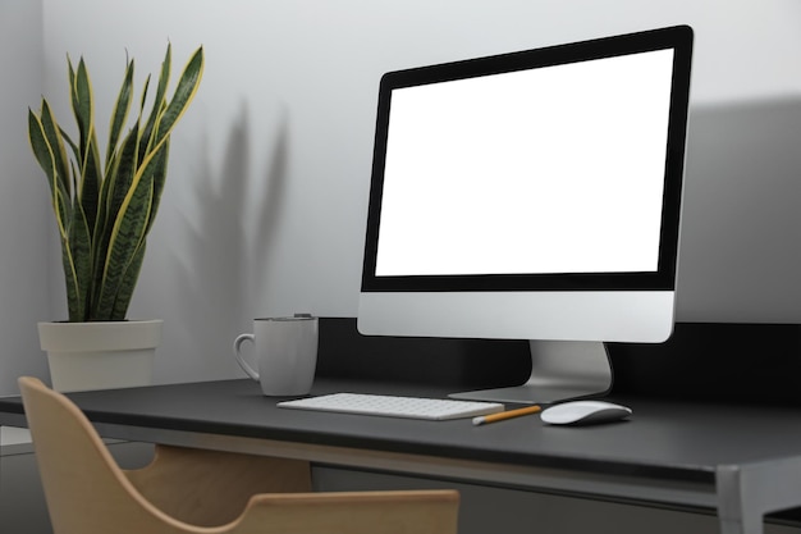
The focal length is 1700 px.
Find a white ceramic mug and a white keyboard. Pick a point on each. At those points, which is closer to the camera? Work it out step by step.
White ceramic mug: pixel (282, 354), depth ≈ 222.2 cm
White keyboard: pixel (396, 406), depth ≈ 198.8 cm
Depths: 198.8 < 222.2
Closer to the camera: white keyboard
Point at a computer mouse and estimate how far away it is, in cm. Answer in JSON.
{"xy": [584, 412], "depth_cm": 181.9}
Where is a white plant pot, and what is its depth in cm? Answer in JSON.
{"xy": [100, 354], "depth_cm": 271.7}
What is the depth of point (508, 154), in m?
2.191
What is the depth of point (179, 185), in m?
2.976
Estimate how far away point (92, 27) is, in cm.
319.7
